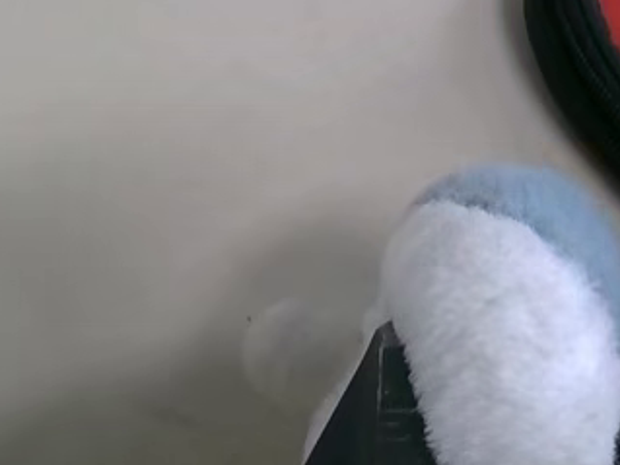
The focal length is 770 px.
Input: Where in the image do you see a fluffy blue-grey charm, and how far from the camera (in inches)? Return JSON.
Output: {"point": [514, 333], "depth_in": 2.6}
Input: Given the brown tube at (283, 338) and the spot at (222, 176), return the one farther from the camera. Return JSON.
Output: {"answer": null}
